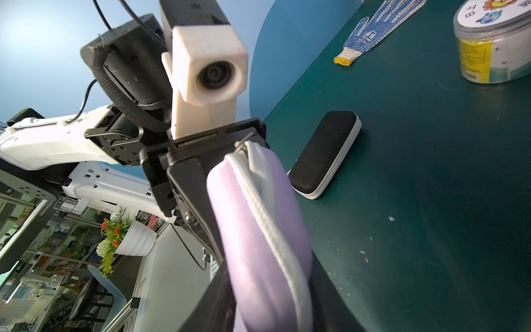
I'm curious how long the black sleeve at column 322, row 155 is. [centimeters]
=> about 17.7 cm
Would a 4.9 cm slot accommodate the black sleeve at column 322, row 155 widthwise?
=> no
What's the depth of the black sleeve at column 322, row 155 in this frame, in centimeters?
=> about 35.0 cm
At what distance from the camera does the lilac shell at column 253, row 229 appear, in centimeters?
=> about 6.5 cm
